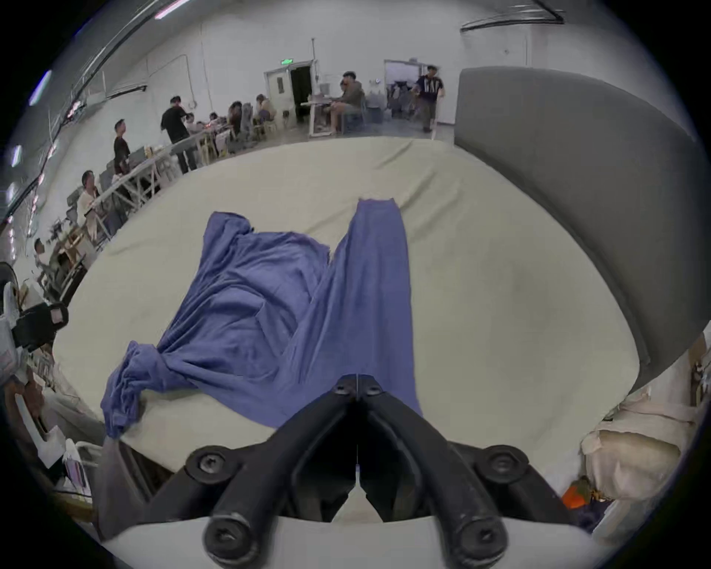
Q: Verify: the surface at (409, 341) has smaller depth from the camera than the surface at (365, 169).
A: yes
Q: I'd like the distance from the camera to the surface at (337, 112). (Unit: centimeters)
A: 305.2 centimeters
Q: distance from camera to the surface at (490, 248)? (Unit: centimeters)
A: 35.4 centimeters
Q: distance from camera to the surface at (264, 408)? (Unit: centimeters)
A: 19.6 centimeters
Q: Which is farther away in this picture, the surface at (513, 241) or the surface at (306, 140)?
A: the surface at (306, 140)
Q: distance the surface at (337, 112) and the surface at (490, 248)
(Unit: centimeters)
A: 417.2 centimeters
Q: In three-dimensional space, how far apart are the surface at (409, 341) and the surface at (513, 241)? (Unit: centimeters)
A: 34.6 centimeters
